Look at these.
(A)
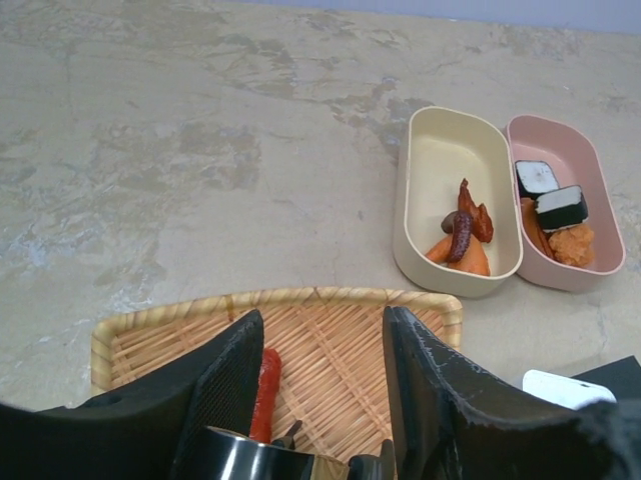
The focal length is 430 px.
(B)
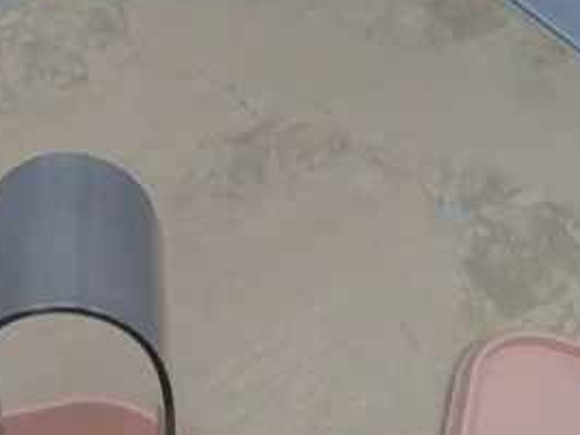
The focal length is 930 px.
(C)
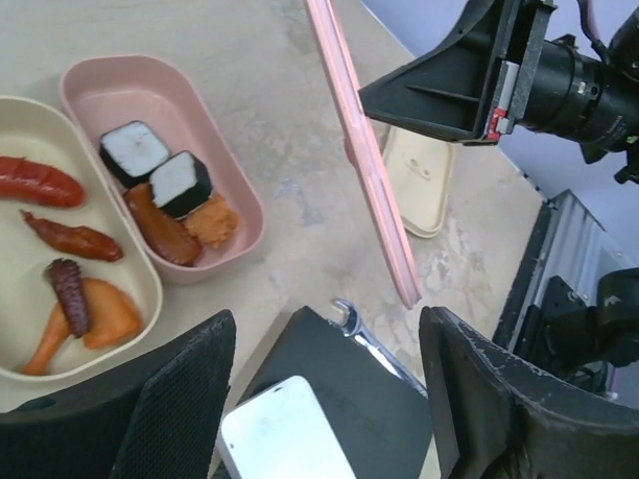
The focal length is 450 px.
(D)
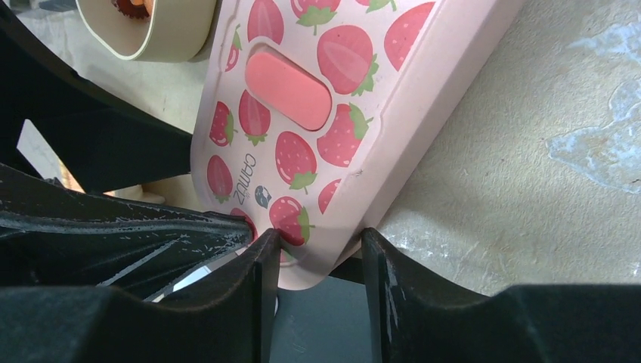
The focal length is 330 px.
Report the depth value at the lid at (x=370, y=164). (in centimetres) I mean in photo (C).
20.7
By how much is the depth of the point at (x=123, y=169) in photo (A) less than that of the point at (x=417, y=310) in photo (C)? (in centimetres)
8.8
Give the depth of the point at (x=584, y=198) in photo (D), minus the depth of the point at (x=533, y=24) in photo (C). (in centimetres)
-13.5
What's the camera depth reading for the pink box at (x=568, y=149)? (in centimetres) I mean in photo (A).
45.0
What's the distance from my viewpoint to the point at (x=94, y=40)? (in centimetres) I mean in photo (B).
51.3
